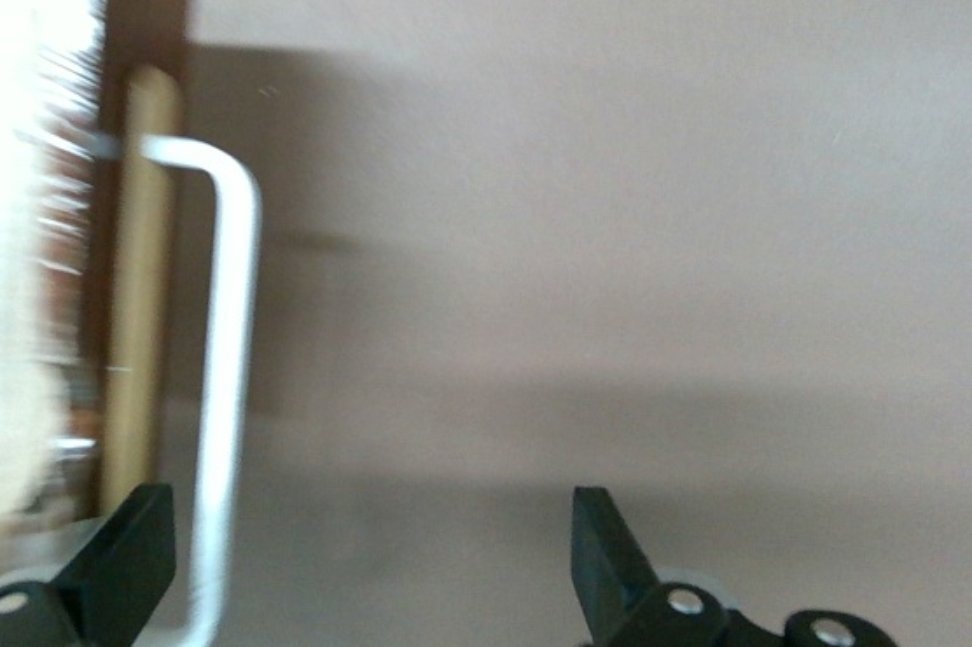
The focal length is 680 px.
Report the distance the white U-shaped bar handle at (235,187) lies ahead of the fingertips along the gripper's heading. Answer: 5.8 cm
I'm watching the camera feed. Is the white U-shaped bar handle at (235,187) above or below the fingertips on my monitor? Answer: above
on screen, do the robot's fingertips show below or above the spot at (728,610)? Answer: above
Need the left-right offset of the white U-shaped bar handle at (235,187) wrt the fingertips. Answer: left 4.8 cm
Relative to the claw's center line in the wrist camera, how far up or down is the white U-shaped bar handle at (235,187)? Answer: up 7.6 cm
